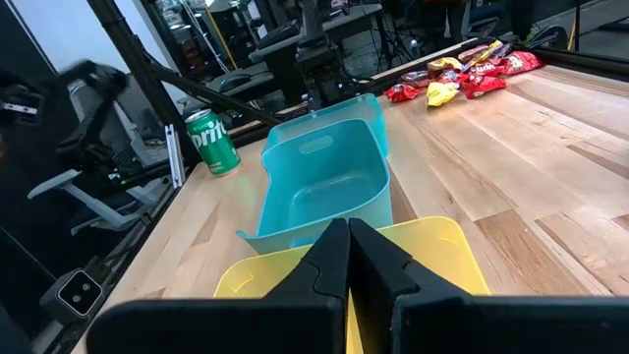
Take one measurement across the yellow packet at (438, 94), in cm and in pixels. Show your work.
True size ≈ 4.9 cm
Opposite edges: (427, 94), (455, 94)
Apparent size = 455 - 427 = 28 px
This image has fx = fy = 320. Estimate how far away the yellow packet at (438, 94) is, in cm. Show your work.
Depth = focal length * true size / apparent size = 320 * 4.9 / 28 = 56.0 cm
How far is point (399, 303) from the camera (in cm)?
5.7
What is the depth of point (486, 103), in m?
0.497
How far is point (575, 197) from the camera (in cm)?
28.5
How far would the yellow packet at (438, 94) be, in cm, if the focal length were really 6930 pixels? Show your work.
Depth = focal length * true size / apparent size = 6930 * 4.9 / 28 = 1212.8 cm
